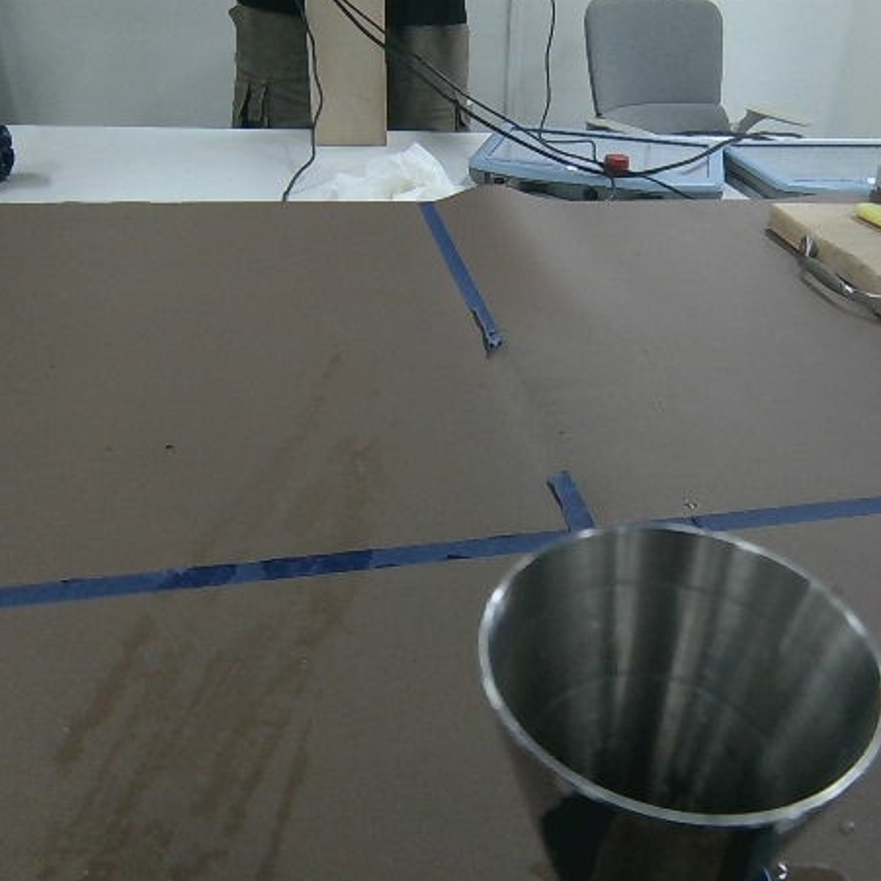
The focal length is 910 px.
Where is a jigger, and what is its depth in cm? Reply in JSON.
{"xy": [688, 696], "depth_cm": 14.3}
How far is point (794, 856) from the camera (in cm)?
21.9
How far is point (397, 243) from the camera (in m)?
0.57
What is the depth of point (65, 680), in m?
0.25
